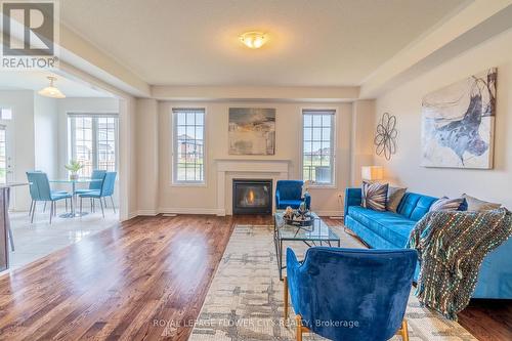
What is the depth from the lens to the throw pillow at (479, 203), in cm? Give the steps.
Edge pixels: (462, 195), (501, 206)
Actual size across the line of sight: about 38.1 cm
Size in pixels = sqrt((501 - 462)^2 + (206 - 195)^2) = 41 px
Focal length: about 270 px
Depth = focal length * actual size / size in pixels = 270 * 38.1 / 41 = 250.9 cm
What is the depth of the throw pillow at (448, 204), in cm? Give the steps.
Edge pixels: (432, 204), (462, 203)
Actual size across the line of sight: about 31.5 cm
Size in pixels = sqrt((462 - 432)^2 + (204 - 203)^2) = 30 px
Depth = focal length * actual size / size in pixels = 270 * 31.5 / 30 = 283.5 cm
